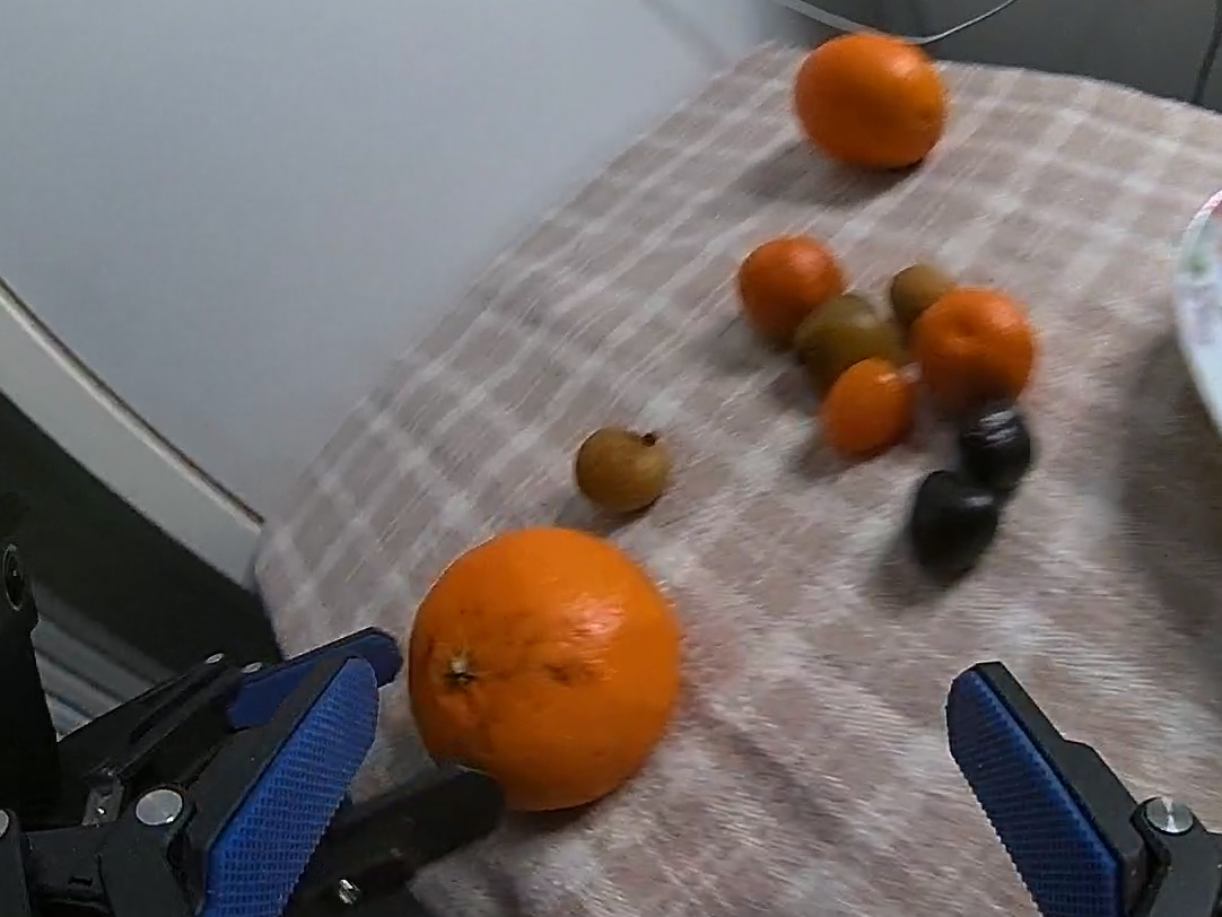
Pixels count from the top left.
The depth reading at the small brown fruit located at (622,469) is 0.213 metres.
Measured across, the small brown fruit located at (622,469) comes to 0.030 metres.
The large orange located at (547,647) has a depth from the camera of 0.141 metres.
